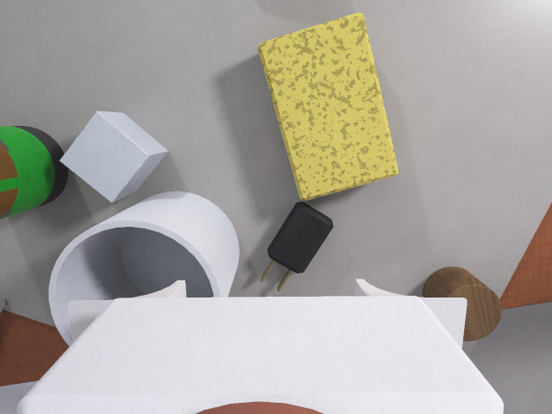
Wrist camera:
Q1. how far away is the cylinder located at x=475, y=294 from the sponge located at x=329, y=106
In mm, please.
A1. Approximately 141 mm.

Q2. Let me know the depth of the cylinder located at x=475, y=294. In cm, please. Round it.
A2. I'd say 23 cm.

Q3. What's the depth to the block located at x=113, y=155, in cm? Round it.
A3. Maybe 21 cm.

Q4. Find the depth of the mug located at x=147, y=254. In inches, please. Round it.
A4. Around 10 in.

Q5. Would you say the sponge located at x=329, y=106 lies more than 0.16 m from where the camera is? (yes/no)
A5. yes

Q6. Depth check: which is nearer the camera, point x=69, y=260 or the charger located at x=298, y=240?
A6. Point x=69, y=260 sits closer.

